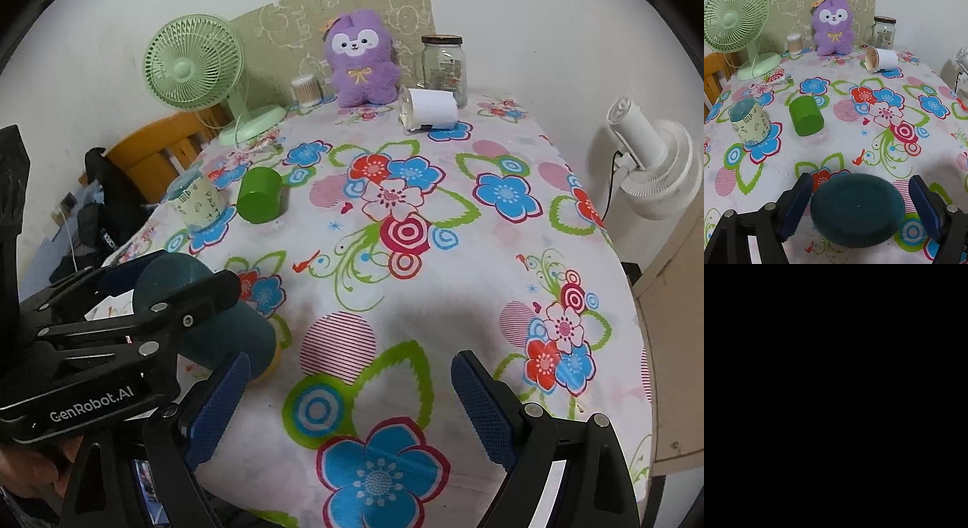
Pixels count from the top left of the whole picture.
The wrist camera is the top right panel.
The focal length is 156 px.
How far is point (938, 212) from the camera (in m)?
0.070
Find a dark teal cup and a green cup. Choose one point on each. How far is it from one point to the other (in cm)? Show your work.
Dark teal cup: at (857, 211), depth ≈ 8.7 cm
Green cup: at (806, 115), depth ≈ 22.2 cm
Difference in the image plane ≈ 10.7 cm
Depth difference = 22.2 − 8.7 = 13.5 cm
Distance = √(difference in the image plane² + depth difference²) = √(10.7² + 13.5²) = 17.2 cm
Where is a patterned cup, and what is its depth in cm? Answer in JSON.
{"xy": [749, 122], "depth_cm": 19.6}
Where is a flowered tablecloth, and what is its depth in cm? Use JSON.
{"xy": [909, 150], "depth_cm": 24.9}
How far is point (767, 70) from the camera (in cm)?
39.9
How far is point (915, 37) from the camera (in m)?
0.581
